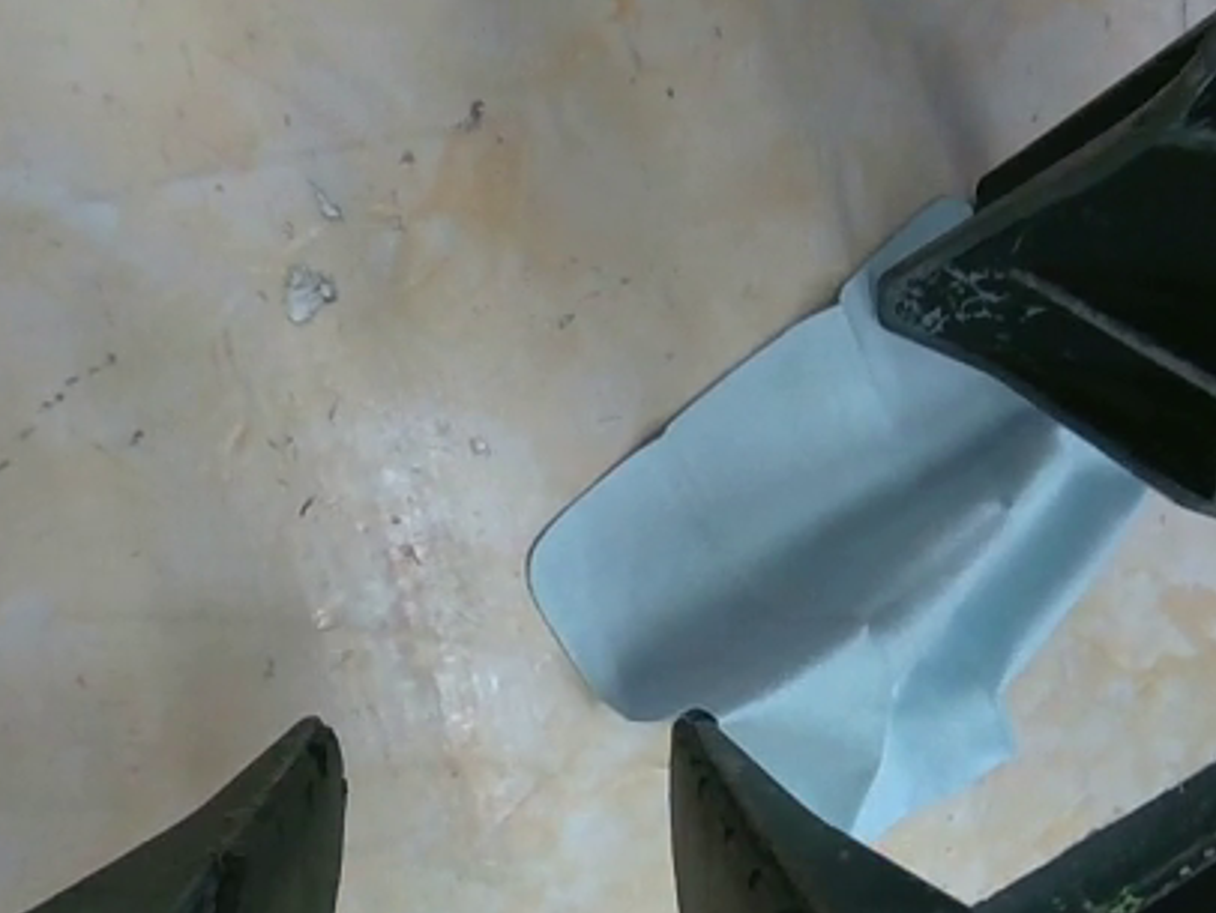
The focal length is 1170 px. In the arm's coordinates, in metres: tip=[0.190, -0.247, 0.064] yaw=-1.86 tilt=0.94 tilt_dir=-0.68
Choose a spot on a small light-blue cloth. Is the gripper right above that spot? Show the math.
Small light-blue cloth: at (861, 528)
Where the gripper would land: (365, 709)
Offset right in the image ≈ 0.106 m
Offset up in the image ≈ 0.030 m
Image right, in the arm's axes = (cos(yaw), sin(yaw)) = (cos(-1.86), sin(-1.86)) = (-0.285, -0.958)
Image up, in the arm's axes = (-sin(yaw), cos(yaw)) = (0.958, -0.285)
Move = offset right × image right + offset up × image up = 0.106 × (-0.285, -0.958) + 0.030 × (0.958, -0.285) = (-0.001, -0.110) m
Target = tip + move = (0.190, -0.247) + (-0.001, -0.110) = (0.189, -0.357) m
Length of the move = √((-0.001)² + (-0.110)²) = 0.110 m
Lined up (within 0.02 m)? 0.110 ≥ 0.02, so no
